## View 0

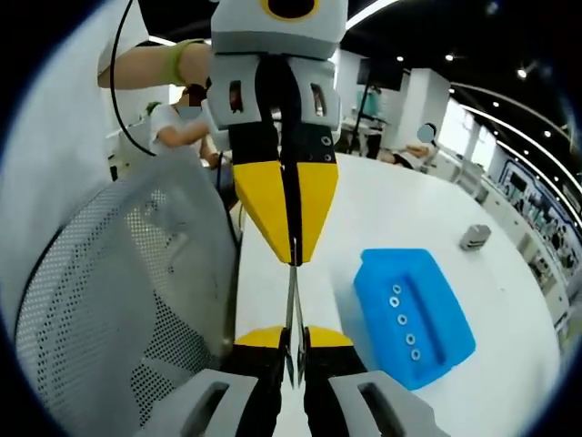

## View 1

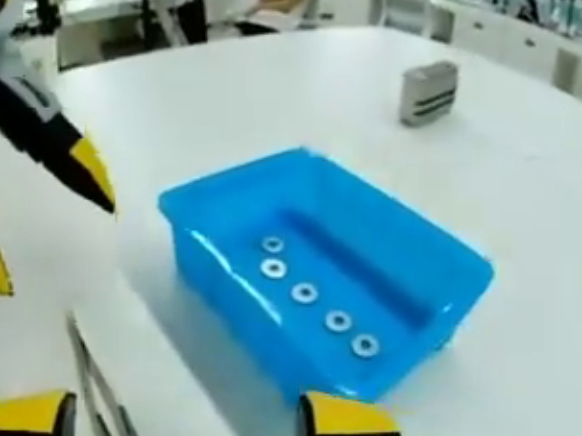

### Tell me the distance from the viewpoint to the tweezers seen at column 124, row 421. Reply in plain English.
Somewhere near 164 mm.

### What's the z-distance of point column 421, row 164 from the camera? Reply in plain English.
I'd estimate 407 mm.

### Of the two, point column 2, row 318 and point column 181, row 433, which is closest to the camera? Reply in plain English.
Point column 181, row 433, I think.

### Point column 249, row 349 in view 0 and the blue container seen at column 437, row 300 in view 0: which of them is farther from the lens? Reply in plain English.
I'd go with the blue container seen at column 437, row 300 in view 0.

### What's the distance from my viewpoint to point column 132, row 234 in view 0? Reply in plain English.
Looks like 128 mm.

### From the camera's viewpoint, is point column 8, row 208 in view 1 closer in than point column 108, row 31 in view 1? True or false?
True

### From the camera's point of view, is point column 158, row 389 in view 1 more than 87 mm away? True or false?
True

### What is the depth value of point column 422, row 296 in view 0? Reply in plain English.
Close to 219 mm.

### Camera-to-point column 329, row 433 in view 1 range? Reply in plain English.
88 mm, roughly.

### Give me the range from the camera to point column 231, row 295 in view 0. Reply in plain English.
Somewhere near 224 mm.

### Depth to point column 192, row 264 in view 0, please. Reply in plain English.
Somewhere near 182 mm.

